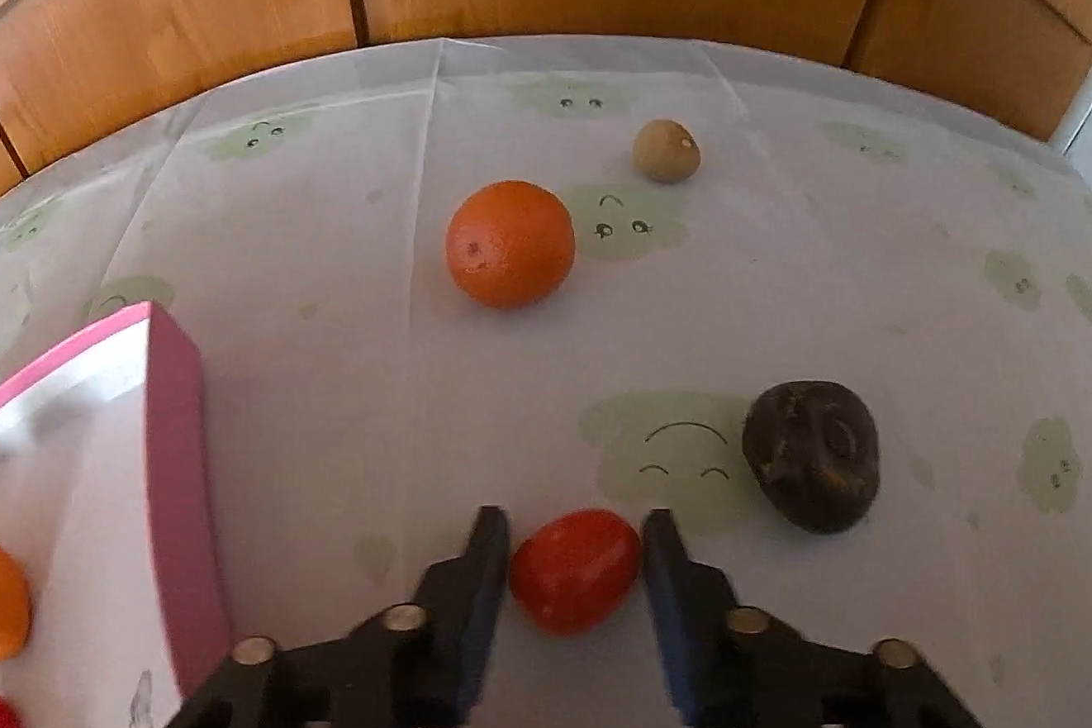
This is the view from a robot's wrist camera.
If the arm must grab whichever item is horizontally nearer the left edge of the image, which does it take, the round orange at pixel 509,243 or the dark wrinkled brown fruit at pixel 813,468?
The round orange.
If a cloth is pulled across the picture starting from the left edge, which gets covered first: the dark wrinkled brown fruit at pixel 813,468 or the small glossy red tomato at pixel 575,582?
The small glossy red tomato.
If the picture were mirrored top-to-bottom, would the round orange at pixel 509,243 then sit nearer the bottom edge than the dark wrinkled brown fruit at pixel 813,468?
Yes.
